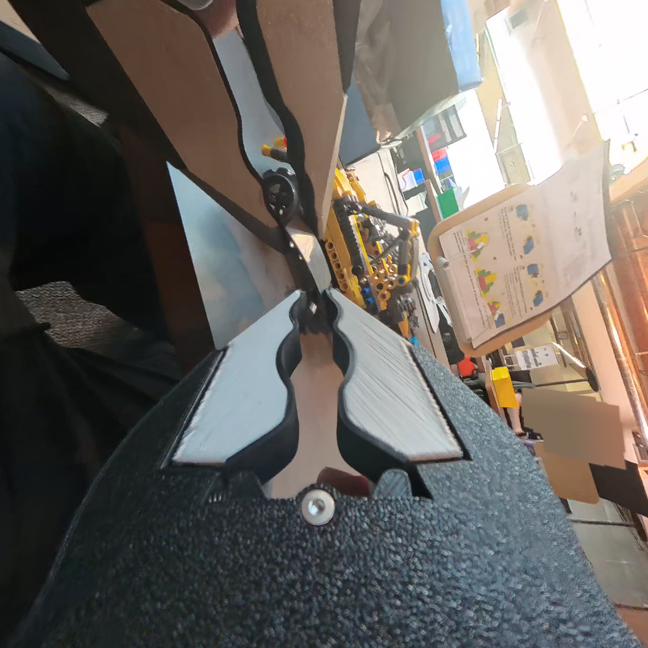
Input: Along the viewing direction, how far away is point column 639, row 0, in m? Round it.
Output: It's 4.63 metres away.
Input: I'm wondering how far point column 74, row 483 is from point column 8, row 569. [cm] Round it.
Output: It comes to 4 centimetres.
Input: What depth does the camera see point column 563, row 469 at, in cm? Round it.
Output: Point column 563, row 469 sits about 167 centimetres away.
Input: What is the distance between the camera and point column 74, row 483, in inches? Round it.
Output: Close to 7 inches.
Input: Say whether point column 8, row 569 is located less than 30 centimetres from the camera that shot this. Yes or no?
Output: yes
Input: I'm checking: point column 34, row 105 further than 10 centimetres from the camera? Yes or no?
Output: yes
